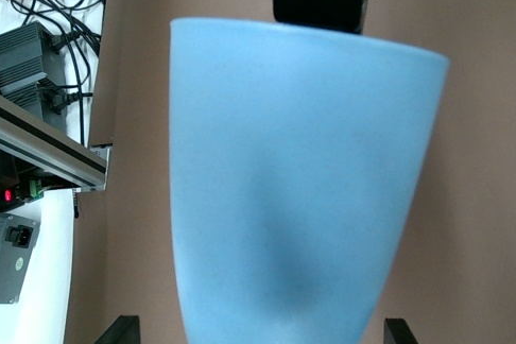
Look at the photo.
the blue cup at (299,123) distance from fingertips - 100 millimeters
